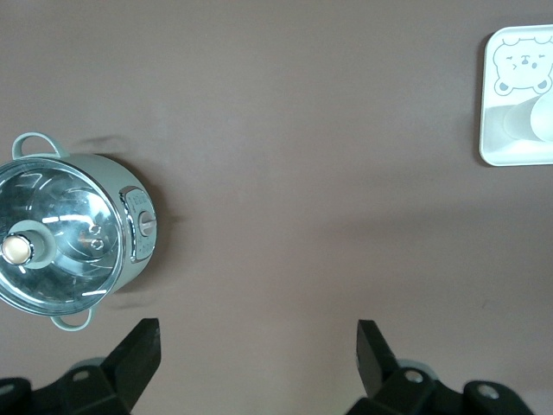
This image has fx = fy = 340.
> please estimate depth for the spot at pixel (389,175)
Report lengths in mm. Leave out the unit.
589
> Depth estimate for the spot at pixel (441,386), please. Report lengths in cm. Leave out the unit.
10.6
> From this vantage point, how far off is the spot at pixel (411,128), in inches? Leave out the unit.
22.6
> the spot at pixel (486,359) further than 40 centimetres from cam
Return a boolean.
True
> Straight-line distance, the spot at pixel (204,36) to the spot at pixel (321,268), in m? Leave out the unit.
0.454
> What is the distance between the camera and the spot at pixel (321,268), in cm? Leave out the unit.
62.1
